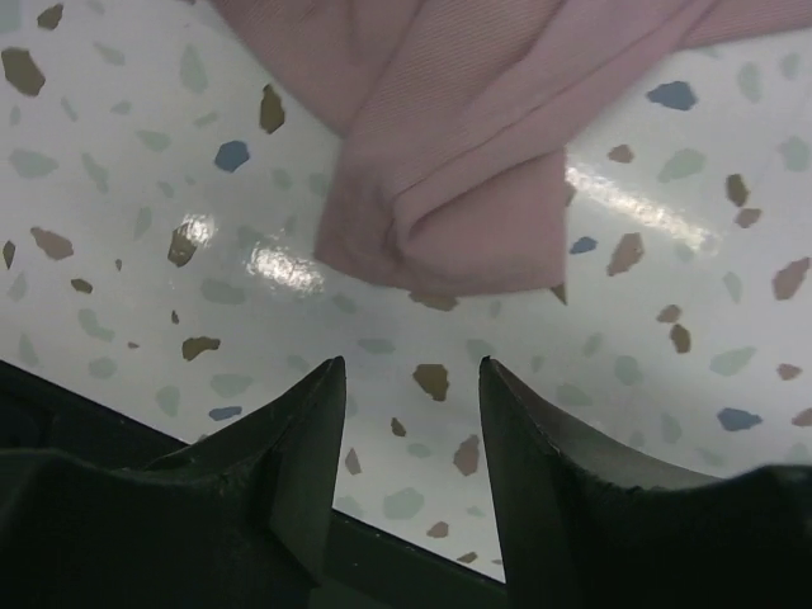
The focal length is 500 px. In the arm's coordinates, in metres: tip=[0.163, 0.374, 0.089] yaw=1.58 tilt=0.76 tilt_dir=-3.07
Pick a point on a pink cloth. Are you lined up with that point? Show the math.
Pink cloth: at (458, 100)
Where the gripper would land if lowered straight down: (424, 332)
Gap right in the picture ~ 0.015 m
Gap up in the picture ~ 0.098 m
Picture right, in the arm's axes = (cos(yaw), sin(yaw)) = (cos(1.58), sin(1.58)) = (-0.009, 1.000)
Picture up, in the arm's axes = (-sin(yaw), cos(yaw)) = (-1.000, -0.009)
Move = gap right * picture right + gap up * picture up = 0.015 * (-0.009, 1.000) + 0.098 * (-1.000, -0.009) = (-0.098, 0.014) m
New position = tip + move = (0.163, 0.374) + (-0.098, 0.014) = (0.065, 0.388) m
Distance to move = sqrt((-0.098)**2 + 0.014**2) = 0.099 m
Lined up (within 0.02 m)? 0.099 >= 0.02, so no
